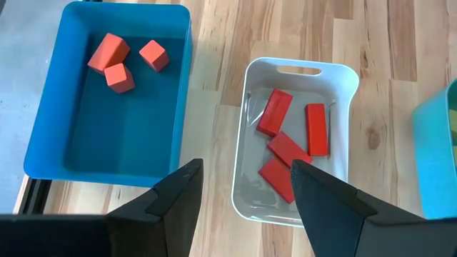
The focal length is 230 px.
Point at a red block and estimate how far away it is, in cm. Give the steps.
Pixel: (268, 127)
Edge pixels: (266, 133), (283, 92)
Span in the image = √((283 − 266)² + (133 − 92)²) = 44 px
True span ≈ 6.3 cm
Depth = focal length × true span ÷ span in the image = 230 × 6.3 ÷ 44 = 32.9 cm
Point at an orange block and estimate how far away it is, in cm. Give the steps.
Pixel: (113, 49)
Edge pixels: (98, 72), (121, 38)
Span in the image = √((121 − 98)² + (72 − 38)²) = 41 px
True span ≈ 6.3 cm
Depth = focal length × true span ÷ span in the image = 230 × 6.3 ÷ 41 = 35.3 cm
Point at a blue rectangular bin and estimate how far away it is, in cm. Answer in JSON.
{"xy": [107, 134], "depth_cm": 35.4}
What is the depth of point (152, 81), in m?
0.37
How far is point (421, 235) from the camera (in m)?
0.04
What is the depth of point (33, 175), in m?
0.28
